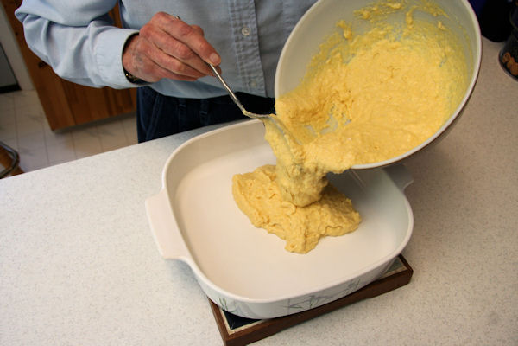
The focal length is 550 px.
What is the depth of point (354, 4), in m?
0.656
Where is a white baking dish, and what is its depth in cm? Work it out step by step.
Pixel: (257, 253)
Opposite edges: (146, 206), (397, 253)
Size in the image = sqrt((397 - 146)^2 + (253 - 206)^2) = 255 px
Actual size: about 31.0 cm
Distance = focal length * actual size / size in the image = 550 * 31.0 / 255 = 66.9 cm
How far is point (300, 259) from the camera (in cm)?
65.0
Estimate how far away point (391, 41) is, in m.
0.667
